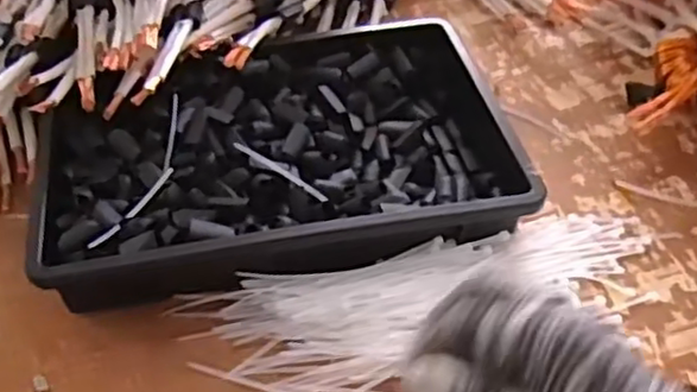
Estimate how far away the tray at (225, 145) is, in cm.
61.8
